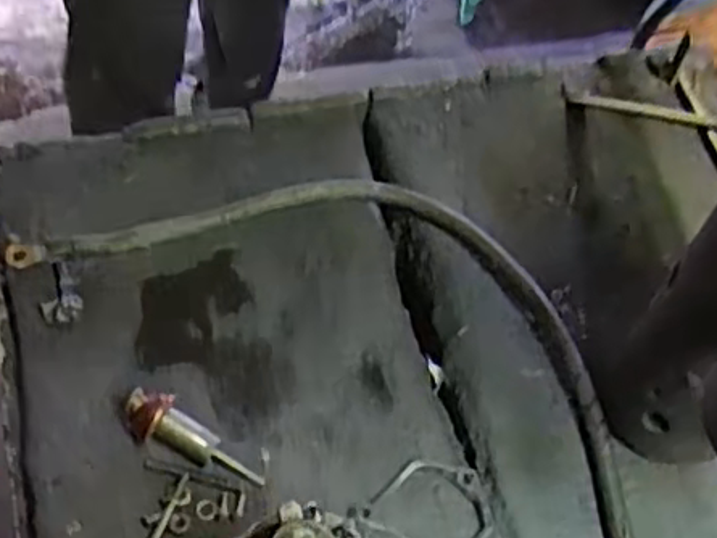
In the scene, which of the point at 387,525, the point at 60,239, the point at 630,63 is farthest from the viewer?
the point at 630,63

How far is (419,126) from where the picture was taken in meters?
0.737

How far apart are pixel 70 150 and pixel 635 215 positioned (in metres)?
0.410

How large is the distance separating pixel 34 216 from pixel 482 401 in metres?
0.344

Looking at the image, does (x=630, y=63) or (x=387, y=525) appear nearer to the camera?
(x=387, y=525)

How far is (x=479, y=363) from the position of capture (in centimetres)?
61.3

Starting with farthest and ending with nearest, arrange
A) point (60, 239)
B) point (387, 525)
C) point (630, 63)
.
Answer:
point (630, 63)
point (60, 239)
point (387, 525)

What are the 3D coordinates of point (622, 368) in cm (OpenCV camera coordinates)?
(16.1, 6.2, 57.0)

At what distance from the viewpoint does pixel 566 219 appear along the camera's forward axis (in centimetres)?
69.9

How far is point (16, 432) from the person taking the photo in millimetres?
584

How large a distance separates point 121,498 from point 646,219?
0.404 meters

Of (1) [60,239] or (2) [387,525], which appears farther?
(1) [60,239]

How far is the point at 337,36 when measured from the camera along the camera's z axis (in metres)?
2.402

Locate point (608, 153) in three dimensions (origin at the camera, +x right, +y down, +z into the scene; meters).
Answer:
(0.182, -0.081, 0.708)

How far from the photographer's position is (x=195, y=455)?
1.834 ft

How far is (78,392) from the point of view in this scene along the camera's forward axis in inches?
23.24

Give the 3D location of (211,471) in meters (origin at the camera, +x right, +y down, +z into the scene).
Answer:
(-0.092, 0.126, 0.558)

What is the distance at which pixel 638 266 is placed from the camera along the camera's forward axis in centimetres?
66.3

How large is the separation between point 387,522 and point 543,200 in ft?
0.907

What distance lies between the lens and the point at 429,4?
98.60 inches

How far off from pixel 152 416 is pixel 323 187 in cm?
21.7
